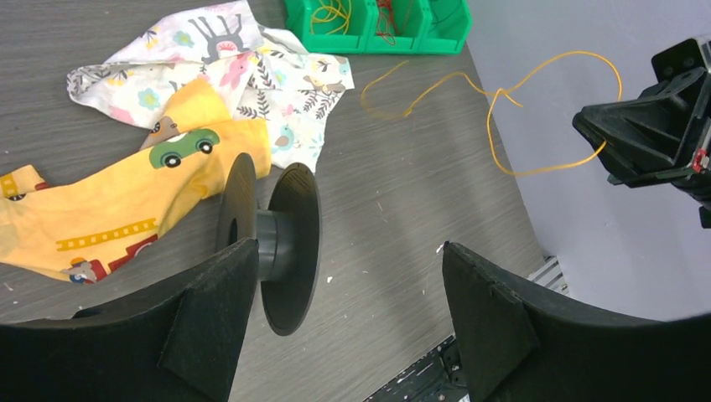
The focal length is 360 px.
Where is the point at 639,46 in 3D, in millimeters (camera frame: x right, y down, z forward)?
(480, -265, 605)

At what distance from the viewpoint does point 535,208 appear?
2.764 feet

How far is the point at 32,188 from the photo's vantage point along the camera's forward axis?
0.38 metres

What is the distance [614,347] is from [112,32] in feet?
1.93

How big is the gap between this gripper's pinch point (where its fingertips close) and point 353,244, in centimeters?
44.0

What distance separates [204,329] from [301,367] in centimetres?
46.3

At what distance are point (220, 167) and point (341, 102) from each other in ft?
0.79

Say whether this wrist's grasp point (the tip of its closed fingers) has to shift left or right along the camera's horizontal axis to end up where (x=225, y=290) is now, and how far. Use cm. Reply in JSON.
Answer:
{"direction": "left", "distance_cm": 3.7}

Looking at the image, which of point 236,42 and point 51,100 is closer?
point 51,100

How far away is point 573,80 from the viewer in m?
0.70

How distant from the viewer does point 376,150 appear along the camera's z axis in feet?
2.10

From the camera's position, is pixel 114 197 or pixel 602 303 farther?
pixel 602 303

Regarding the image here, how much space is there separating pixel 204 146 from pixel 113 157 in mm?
106

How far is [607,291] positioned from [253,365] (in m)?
0.74

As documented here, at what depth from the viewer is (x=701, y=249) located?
0.62 m

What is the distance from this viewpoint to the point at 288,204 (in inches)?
16.56

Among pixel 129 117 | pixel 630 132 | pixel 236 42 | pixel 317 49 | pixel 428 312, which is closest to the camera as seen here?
pixel 630 132

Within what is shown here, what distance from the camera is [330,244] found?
56.6cm

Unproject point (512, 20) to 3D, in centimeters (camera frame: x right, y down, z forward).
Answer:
(33.1, -38.4, 75.4)

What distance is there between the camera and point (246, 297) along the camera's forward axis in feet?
0.43

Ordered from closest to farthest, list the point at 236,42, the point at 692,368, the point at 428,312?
the point at 692,368
the point at 236,42
the point at 428,312

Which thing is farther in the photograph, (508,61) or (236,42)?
(508,61)

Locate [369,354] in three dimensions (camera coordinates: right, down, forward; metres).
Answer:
(0.022, 0.238, 0.569)

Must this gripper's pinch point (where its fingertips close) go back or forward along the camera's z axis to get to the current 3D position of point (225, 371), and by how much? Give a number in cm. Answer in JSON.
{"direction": "back", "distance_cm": 3.9}

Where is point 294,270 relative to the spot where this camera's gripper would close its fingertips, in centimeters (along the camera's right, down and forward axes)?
(-6.1, 5.3, 23.2)

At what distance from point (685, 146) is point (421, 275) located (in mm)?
426

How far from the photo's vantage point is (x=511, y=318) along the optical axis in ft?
0.27
